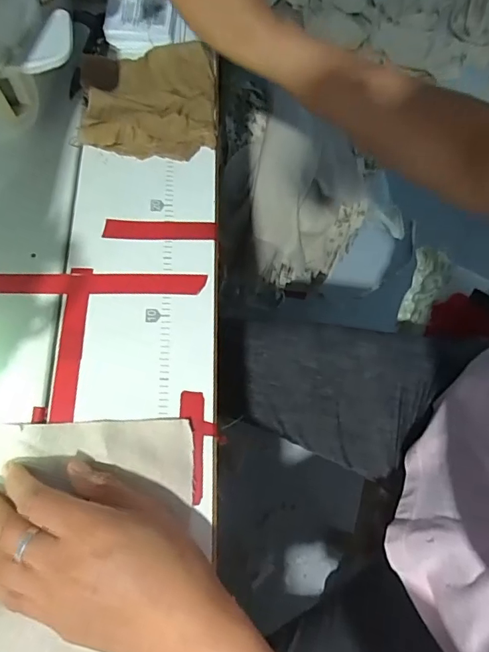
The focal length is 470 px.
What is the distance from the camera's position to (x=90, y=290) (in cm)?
36.0

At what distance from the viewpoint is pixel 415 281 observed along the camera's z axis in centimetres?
74.3

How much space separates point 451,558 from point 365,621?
0.138 m

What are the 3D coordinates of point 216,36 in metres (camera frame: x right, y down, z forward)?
(-0.021, -0.221, 0.335)

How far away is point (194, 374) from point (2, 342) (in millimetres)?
147

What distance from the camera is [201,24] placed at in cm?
33.1

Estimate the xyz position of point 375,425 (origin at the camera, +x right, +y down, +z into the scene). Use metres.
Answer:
(0.141, 0.106, 0.528)

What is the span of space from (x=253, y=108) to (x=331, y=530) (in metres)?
0.855

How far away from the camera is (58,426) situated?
0.330 m

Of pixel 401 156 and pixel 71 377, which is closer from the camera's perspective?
pixel 71 377

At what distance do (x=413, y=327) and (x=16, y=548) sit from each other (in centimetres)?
56.3

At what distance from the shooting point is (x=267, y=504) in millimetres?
1034

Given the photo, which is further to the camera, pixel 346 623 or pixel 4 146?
pixel 346 623

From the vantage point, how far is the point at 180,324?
1.187 ft

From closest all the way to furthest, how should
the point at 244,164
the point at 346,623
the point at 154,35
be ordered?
the point at 154,35
the point at 346,623
the point at 244,164

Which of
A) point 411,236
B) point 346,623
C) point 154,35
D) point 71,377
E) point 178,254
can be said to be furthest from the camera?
point 411,236

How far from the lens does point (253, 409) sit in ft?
1.749

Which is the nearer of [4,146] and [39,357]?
[39,357]

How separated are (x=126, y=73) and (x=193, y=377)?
0.296m

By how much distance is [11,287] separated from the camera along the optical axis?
355 millimetres

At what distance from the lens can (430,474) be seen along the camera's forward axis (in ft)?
1.511

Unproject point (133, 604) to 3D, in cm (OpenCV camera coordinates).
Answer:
(-6.2, 15.2, 26.7)

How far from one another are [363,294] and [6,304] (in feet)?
3.184
